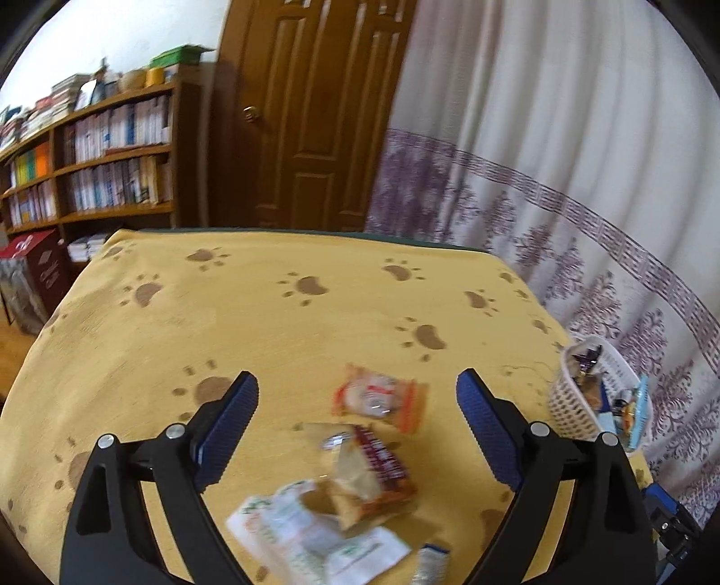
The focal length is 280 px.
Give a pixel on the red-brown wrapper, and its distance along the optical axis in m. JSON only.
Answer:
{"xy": [375, 468], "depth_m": 0.162}

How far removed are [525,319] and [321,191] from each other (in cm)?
109.9

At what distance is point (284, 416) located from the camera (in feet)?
0.726

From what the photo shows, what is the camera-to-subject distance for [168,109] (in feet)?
2.336

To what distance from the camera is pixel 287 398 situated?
236 mm

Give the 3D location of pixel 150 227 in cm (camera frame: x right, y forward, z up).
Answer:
(-98.0, 101.3, 32.8)

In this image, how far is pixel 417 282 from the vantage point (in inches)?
16.68

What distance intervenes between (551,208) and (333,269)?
1.580ft

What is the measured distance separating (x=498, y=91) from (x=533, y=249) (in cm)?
41.9

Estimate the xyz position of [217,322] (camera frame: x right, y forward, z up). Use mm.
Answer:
(-158, 284, -29)

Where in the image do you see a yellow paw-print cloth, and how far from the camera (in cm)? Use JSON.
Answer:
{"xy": [269, 324], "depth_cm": 30.2}

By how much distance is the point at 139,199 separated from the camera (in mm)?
898

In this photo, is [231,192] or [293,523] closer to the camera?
[293,523]

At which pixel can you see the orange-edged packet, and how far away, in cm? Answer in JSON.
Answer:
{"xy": [380, 396], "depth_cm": 23.1}

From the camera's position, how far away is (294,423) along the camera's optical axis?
8.60 inches

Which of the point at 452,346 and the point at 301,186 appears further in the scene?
the point at 301,186

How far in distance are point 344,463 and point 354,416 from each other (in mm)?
72

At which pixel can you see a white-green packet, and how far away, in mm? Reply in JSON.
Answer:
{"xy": [311, 527], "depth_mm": 125}

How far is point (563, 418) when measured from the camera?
8.86 inches

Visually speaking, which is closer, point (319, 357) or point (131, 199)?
point (319, 357)

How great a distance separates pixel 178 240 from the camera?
1.268ft
